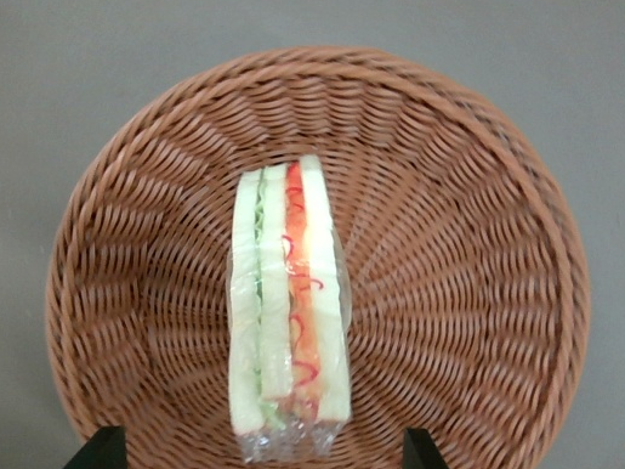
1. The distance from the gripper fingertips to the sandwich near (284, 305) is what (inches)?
About 2.3 inches.
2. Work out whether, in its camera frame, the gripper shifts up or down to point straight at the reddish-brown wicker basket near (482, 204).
Direction: up.
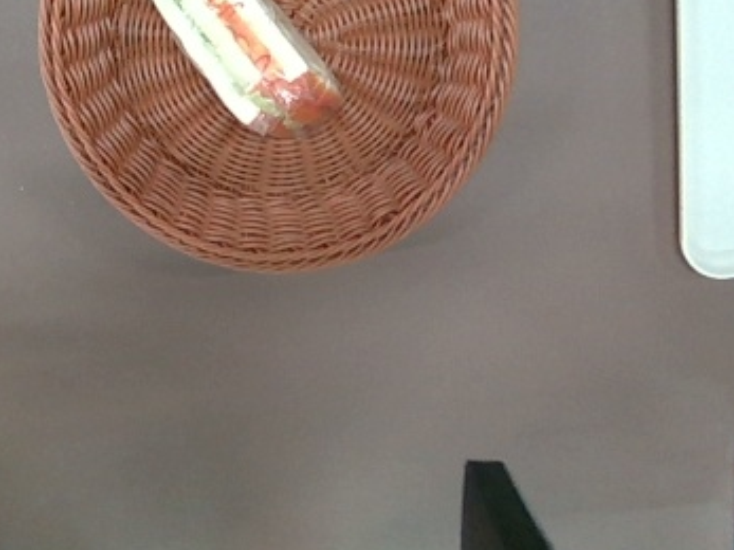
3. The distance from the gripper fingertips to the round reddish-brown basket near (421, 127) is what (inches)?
About 16.4 inches.
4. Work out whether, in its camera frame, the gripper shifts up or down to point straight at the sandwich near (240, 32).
Direction: up.
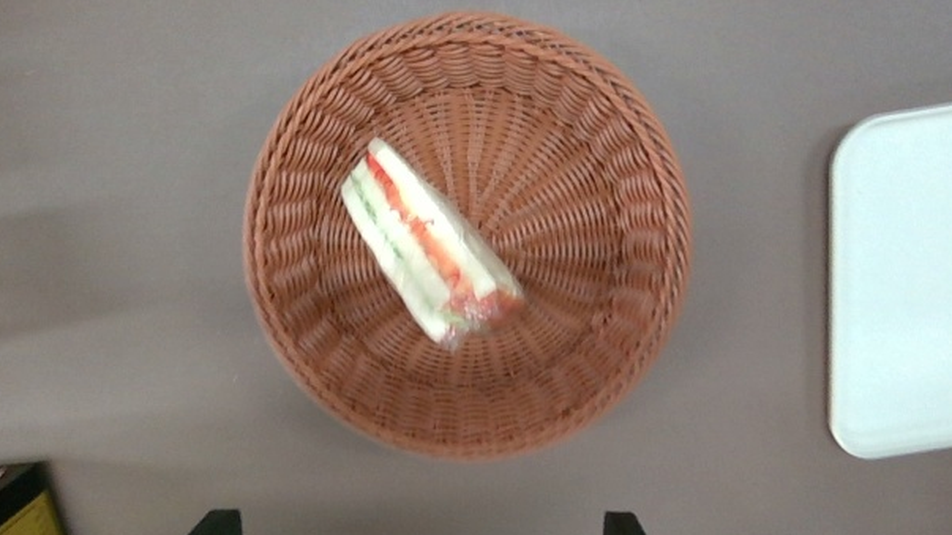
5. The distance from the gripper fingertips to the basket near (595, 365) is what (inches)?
About 11.7 inches.
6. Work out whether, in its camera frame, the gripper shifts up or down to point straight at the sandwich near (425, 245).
Direction: up.
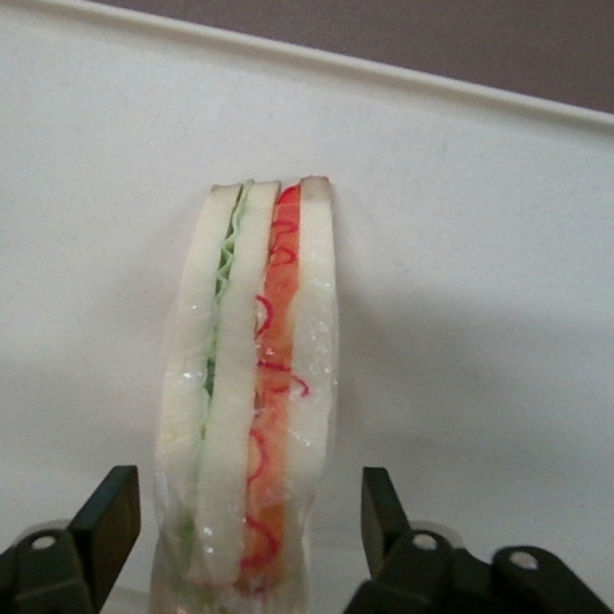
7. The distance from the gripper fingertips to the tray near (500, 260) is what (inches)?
About 5.0 inches.
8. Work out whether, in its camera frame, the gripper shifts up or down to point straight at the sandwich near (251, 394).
Direction: up.
